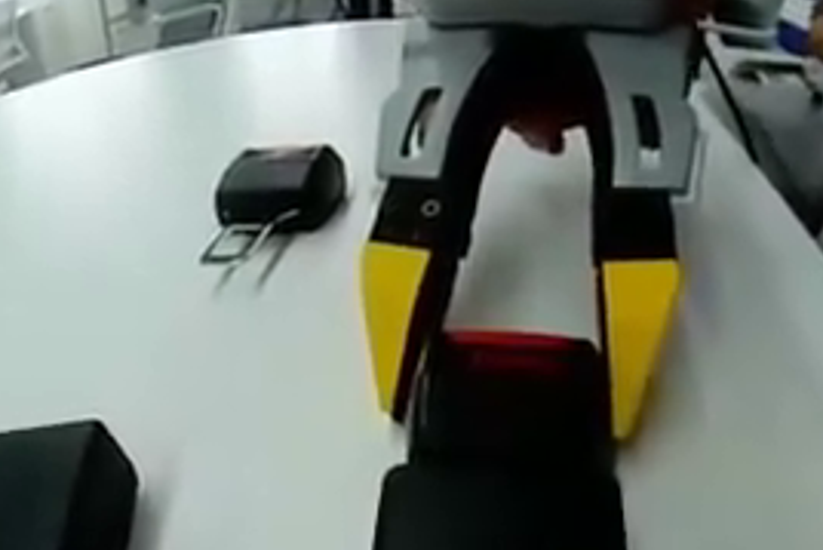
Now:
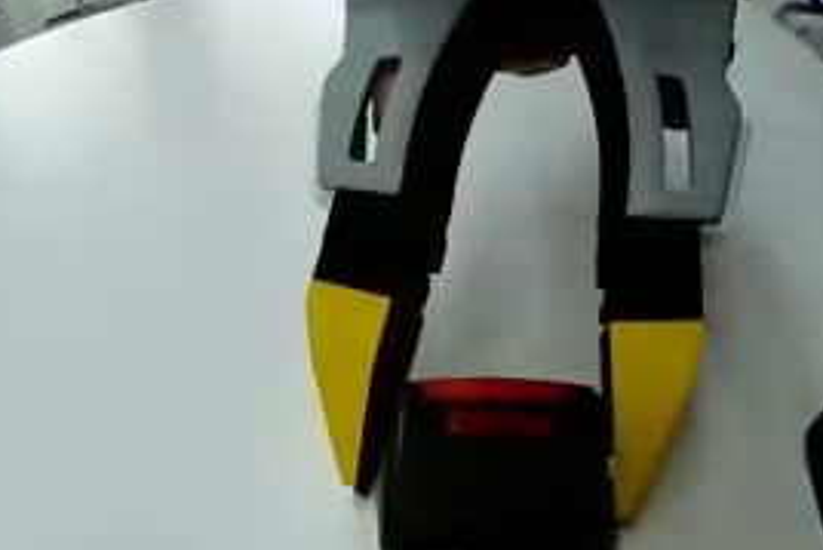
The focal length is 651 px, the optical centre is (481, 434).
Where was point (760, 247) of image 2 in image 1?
[490, 236]
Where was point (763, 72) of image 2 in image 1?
hidden
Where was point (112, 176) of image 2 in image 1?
[29, 202]
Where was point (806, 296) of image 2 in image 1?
[514, 272]
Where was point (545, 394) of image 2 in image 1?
moved
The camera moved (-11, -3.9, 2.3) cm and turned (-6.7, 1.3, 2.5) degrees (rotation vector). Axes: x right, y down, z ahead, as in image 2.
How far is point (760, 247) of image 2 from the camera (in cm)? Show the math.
In image 1: (490, 236)
Lens distortion: too large to triangulate
Depth ≈ 22.0 cm
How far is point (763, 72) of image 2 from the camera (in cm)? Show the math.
In image 1: hidden, so can't triangulate
Depth ≈ 33.3 cm
